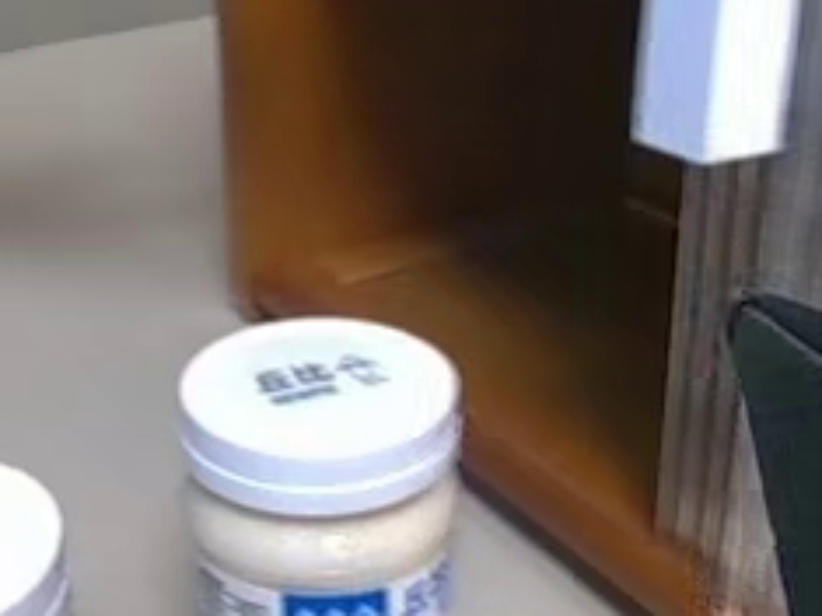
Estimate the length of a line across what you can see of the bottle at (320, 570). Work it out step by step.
Physical size ≈ 4.8 cm
Edges: (197, 570), (445, 570)
Size in pixels = 445 - 197 = 248 px
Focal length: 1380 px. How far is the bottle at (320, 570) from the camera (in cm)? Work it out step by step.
Distance from the camera = focal length × physical size / size in pixels = 1380 × 4.8 / 248 = 26.7 cm
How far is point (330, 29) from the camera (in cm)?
43.7
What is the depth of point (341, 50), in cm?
44.1
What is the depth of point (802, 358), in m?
0.096
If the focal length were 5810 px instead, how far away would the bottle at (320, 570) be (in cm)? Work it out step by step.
Distance from the camera = focal length × physical size / size in pixels = 5810 × 4.8 / 248 = 112.5 cm
